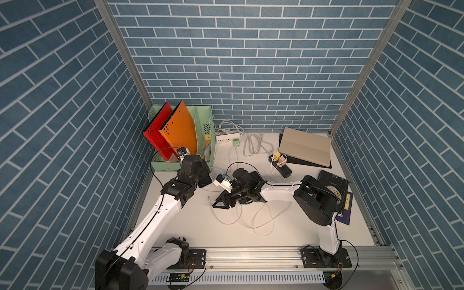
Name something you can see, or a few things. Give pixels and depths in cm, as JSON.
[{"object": "red file folder", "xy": [152, 133], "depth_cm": 84.3}, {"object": "pink USB charger", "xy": [282, 160], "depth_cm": 100.0}, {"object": "white power strip", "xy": [226, 138], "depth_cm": 114.9}, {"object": "yellow USB charger", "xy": [276, 155], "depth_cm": 102.4}, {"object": "white coiled power cord", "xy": [252, 143], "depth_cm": 117.9}]
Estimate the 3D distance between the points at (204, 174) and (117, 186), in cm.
42.4
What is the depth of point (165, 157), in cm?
95.0
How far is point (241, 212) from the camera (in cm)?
88.2
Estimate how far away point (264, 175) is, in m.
1.026
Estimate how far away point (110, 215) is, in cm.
76.2
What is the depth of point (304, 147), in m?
1.152
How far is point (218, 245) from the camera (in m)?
0.791
